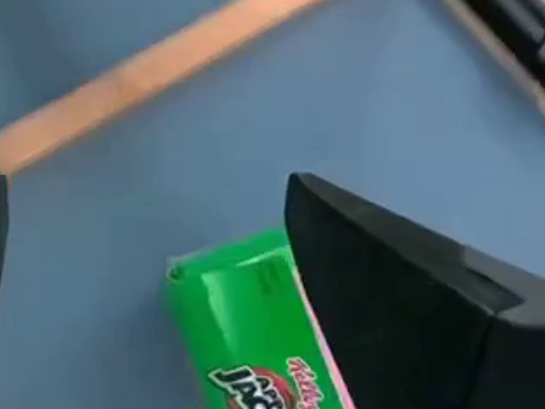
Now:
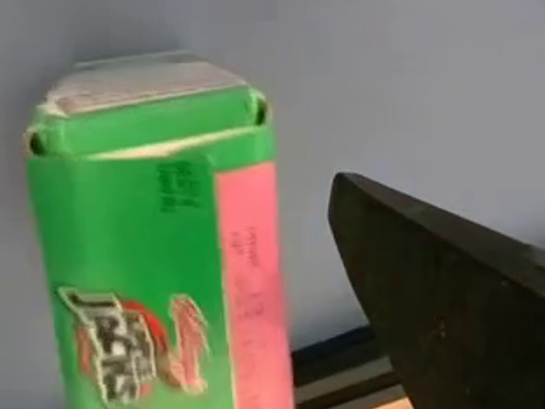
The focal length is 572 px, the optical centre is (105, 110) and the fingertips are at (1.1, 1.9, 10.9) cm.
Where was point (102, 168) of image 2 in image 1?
[219, 275]
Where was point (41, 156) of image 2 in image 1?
[178, 280]
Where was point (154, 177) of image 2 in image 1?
[254, 273]
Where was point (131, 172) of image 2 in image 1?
[238, 273]
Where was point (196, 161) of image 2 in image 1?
[275, 260]
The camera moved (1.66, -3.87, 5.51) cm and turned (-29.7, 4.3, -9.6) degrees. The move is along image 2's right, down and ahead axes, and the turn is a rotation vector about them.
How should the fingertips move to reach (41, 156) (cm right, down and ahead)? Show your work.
Match in image 1: (178, 280)
Lens distortion: small
Without the rotation = (178, 280) rotated by (29.7, -4.3, 9.6) degrees = (129, -16)
Disparity in y = -16 - 156 = -172 px
Pixels from centre = -16 - 110 = -126 px
Depth = (focal length * move down - pixels from centre * move ahead) / disparity = (572 * (-3.87) - (-126) * 5.51) / (-172) = (-2213.64 - (-694.26)) / (-172) = -1519.38 / (-172) = 8.8 cm
Right of the camera = (x - centre x) * depth / focal length = (41 - 105) * 8.8 / 572 = -1.0 cm
Down from the camera = (y - centre y) * depth / focal length = (156 - 110) * 8.8 / 572 = 0.7 cm
From the fingertips = (right, down, depth) - fingertips = (-1.0, 0.7, 8.8) - (1.1, 1.9, 10.9) = (-2.1, -1.2, -2.1) cm
Would closing now pinch that exact spot? maybe
